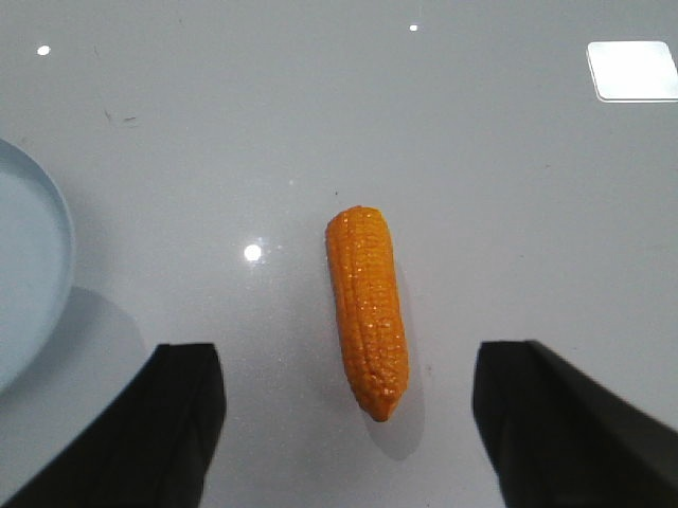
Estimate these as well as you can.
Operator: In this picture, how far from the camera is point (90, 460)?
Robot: 7.8 cm
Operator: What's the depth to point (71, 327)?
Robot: 35.5 cm
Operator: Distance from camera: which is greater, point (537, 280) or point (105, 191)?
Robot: point (105, 191)
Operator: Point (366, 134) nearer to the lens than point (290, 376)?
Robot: no
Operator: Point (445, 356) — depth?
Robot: 33.0 cm
